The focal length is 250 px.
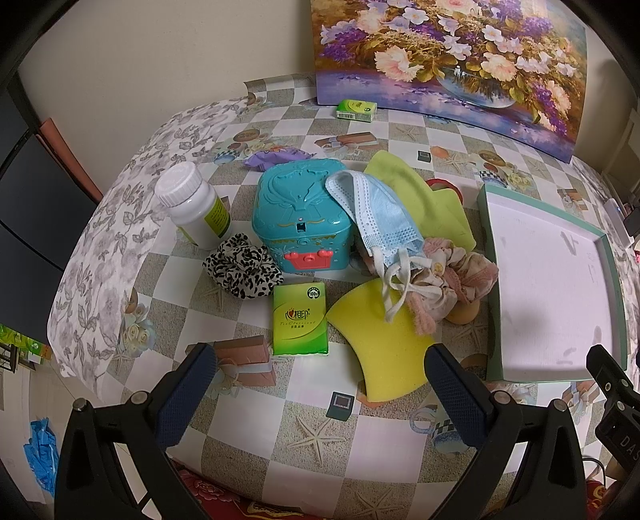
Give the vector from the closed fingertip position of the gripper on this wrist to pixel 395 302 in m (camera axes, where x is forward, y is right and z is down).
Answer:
(0.048, 0.058, -0.014)

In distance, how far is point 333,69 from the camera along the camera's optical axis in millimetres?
342

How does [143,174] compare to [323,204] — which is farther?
[143,174]

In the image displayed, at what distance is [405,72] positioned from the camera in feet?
1.029

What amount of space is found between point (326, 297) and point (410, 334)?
0.300ft

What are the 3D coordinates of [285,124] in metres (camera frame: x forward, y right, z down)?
(0.390, -0.062, -0.278)

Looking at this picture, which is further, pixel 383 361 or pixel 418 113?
pixel 418 113

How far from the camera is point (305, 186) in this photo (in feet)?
0.616

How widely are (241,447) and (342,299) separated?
17.3 cm

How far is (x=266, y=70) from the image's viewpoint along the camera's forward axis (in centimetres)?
42.5

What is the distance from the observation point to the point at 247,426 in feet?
0.633

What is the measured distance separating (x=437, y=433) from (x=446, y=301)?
0.123 meters

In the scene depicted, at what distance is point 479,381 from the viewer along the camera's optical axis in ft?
0.231

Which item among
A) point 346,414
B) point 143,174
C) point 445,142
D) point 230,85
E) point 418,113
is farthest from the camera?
point 230,85

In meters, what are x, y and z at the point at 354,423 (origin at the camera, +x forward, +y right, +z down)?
(0.187, 0.031, 0.130)

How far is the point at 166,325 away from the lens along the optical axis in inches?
9.72

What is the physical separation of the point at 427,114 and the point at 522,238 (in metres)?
0.298

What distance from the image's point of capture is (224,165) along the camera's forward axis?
35.6cm

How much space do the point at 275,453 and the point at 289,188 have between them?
23.4 centimetres

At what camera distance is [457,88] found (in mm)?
303

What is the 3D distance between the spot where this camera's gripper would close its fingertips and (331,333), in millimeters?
97

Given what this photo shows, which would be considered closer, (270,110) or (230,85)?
(270,110)

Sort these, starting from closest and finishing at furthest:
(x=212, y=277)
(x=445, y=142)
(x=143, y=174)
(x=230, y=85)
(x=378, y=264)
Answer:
1. (x=378, y=264)
2. (x=212, y=277)
3. (x=445, y=142)
4. (x=143, y=174)
5. (x=230, y=85)

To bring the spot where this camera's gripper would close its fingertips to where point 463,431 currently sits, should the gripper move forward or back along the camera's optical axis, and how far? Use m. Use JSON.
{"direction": "back", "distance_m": 0.067}

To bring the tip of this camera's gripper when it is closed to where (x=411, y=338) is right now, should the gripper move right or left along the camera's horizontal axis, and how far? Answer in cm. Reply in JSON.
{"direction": "right", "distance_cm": 7.4}

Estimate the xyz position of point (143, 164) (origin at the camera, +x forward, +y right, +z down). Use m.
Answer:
(0.427, -0.414, -0.260)

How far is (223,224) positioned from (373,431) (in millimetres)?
266
